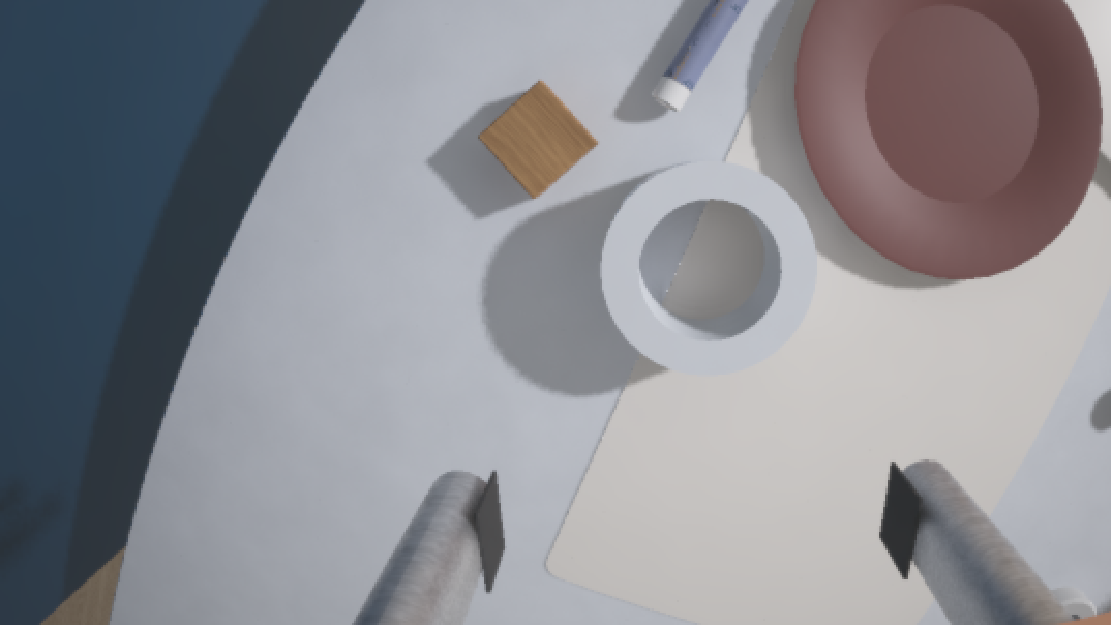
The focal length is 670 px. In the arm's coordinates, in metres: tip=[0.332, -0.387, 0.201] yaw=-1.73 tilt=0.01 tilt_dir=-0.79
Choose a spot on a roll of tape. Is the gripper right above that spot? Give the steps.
Roll of tape: at (735, 328)
Where the gripper would land: (655, 265)
Gap right in the picture ≈ 0.043 m
Gap up in the picture ≈ -0.030 m
Picture right, in the arm's axes = (cos(yaw), sin(yaw)) = (cos(-1.73), sin(-1.73)) = (-0.159, -0.987)
Picture up, in the arm's axes = (-sin(yaw), cos(yaw)) = (0.987, -0.159)
Move = gap right × picture right + gap up × picture up = 0.043 × (-0.159, -0.987) + (-0.030) × (0.987, -0.159) = (-0.036, -0.038) m
Target = tip + move = (0.332, -0.387) + (-0.036, -0.038) = (0.296, -0.425) m
Distance to move = √((-0.036)² + (-0.038)²) = 0.052 m
Lined up (within 0.02 m)? 0.052 ≥ 0.02, so no
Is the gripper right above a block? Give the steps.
Block: at (538, 139)
Where the gripper would land: (655, 265)
Gap right in the picture ≈ -0.064 m
Gap up in the picture ≈ 0.076 m
Picture right, in the arm's axes = (cos(yaw), sin(yaw)) = (cos(-1.73), sin(-1.73)) = (-0.159, -0.987)
Picture up, in the arm's axes = (-sin(yaw), cos(yaw)) = (0.987, -0.159)
Move = gap right × picture right + gap up × picture up = -0.064 × (-0.159, -0.987) + 0.076 × (0.987, -0.159) = (0.085, 0.051) m
Target = tip + move = (0.332, -0.387) + (0.085, 0.051) = (0.417, -0.336) m
Distance to move = √(0.085² + 0.051²) = 0.099 m
Lined up (within 0.02 m)? 0.099 ≥ 0.02, so no
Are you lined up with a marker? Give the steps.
Marker: at (712, 27)
Where the gripper would land: (655, 265)
Gap right in the picture ≈ 0.032 m
Gap up in the picture ≈ 0.139 m
Picture right, in the arm's axes = (cos(yaw), sin(yaw)) = (cos(-1.73), sin(-1.73)) = (-0.159, -0.987)
Picture up, in the arm's axes = (-sin(yaw), cos(yaw)) = (0.987, -0.159)
Move = gap right × picture right + gap up × picture up = 0.032 × (-0.159, -0.987) + 0.139 × (0.987, -0.159) = (0.132, -0.054) m
Target = tip + move = (0.332, -0.387) + (0.132, -0.054) = (0.464, -0.441) m
Distance to move = √(0.132² + (-0.054)²) = 0.143 m
Lined up (within 0.02 m)? 0.143 ≥ 0.02, so no
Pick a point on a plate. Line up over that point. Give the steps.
Plate: at (948, 108)
Where the gripper would land: (655, 265)
Gap right in the picture ≈ 0.182 m
Gap up in the picture ≈ 0.100 m
Picture right, in the arm's axes = (cos(yaw), sin(yaw)) = (cos(-1.73), sin(-1.73)) = (-0.159, -0.987)
Picture up, in the arm's axes = (-sin(yaw), cos(yaw)) = (0.987, -0.159)
Move = gap right × picture right + gap up × picture up = 0.182 × (-0.159, -0.987) + 0.100 × (0.987, -0.159) = (0.070, -0.196) m
Target = tip + move = (0.332, -0.387) + (0.070, -0.196) = (0.402, -0.583) m
Distance to move = √(0.070² + (-0.196)²) = 0.208 m
Lined up before the move (within 0.02 m)? 0.208 ≥ 0.02, so no
